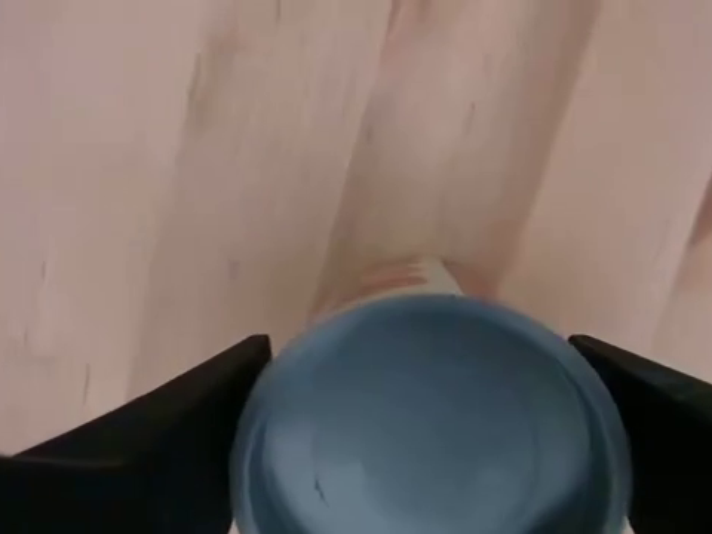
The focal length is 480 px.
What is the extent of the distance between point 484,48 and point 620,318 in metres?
0.078

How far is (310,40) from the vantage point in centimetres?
12.1

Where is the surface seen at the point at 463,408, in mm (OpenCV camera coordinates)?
(18, 23, 78)

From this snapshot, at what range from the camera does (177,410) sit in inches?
2.81

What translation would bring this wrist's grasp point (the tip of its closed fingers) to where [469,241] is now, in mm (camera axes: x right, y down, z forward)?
(14, -26, 16)

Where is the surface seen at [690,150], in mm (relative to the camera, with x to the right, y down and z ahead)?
(85, -30, 117)

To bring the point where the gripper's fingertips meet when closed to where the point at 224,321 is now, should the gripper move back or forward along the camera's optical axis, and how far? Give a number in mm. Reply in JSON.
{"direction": "forward", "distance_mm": 23}

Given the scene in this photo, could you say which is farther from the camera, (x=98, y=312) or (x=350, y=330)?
(x=98, y=312)

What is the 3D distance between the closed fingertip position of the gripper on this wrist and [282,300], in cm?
4.3

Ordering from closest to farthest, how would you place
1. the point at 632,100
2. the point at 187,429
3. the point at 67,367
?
the point at 187,429, the point at 632,100, the point at 67,367

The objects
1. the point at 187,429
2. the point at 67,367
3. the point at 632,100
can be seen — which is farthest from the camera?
the point at 67,367

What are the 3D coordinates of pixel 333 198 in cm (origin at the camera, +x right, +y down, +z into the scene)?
(-0.6, -1.8, 12.6)

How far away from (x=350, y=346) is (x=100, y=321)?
0.296ft

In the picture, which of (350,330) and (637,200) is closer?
(350,330)

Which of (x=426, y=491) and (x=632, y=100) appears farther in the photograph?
(x=632, y=100)

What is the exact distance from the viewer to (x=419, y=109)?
121mm

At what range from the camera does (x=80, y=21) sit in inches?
4.92

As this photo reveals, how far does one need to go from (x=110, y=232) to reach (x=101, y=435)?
80 mm

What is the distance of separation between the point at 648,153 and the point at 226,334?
0.120 m

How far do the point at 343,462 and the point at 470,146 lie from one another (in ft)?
0.268

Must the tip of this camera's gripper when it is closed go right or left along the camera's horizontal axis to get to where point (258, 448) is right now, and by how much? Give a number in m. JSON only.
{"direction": "left", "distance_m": 0.032}

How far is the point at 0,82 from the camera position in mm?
128

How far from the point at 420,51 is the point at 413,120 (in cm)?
1.7

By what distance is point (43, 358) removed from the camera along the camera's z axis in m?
0.137

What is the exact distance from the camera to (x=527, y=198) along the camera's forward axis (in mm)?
122

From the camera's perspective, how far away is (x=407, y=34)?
119mm

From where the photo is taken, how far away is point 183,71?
0.125 metres
